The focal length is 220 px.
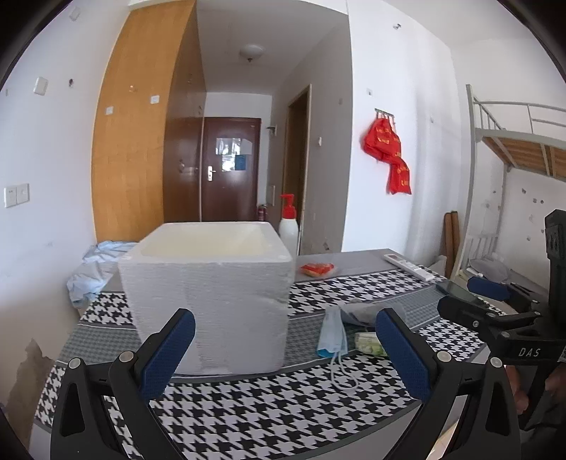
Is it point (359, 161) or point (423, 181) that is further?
point (423, 181)

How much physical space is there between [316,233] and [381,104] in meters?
1.32

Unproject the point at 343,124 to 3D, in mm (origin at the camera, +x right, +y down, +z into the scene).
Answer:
(451, -939, 1453)

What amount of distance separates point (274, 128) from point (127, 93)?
270.0cm

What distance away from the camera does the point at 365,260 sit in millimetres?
660

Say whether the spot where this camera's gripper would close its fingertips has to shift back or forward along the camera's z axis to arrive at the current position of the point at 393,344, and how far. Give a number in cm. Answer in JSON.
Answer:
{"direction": "back", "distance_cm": 4.6}

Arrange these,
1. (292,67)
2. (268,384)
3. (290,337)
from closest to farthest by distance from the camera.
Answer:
(268,384) → (290,337) → (292,67)

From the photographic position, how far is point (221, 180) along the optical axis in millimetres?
3666

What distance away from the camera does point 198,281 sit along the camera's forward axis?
19.1 cm

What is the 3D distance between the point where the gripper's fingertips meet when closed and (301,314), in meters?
0.28

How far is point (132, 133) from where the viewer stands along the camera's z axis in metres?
1.03

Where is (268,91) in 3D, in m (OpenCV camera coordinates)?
(-0.294, -2.810, 3.223)

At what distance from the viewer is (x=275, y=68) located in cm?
228.4

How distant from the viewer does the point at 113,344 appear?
244mm

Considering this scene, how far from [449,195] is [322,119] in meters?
1.61

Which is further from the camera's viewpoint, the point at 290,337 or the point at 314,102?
the point at 314,102

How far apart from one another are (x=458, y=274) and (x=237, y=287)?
66.51 inches

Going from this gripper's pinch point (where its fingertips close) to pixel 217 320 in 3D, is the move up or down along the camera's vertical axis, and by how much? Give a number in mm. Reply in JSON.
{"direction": "down", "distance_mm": 42}

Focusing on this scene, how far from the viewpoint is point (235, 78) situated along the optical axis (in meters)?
2.58

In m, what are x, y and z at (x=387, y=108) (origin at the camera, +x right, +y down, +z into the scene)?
(0.824, -1.114, 1.355)

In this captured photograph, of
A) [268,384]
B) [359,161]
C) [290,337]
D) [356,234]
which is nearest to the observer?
[268,384]

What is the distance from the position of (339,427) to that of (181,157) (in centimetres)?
216.9

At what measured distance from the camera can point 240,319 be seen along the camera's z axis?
21.5cm

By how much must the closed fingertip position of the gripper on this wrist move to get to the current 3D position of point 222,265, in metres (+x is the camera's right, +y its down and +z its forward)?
(-0.056, -0.017, 0.062)

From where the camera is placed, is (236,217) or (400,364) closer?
(400,364)

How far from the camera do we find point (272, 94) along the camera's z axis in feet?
10.96

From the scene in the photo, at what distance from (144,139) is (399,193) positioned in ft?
6.51
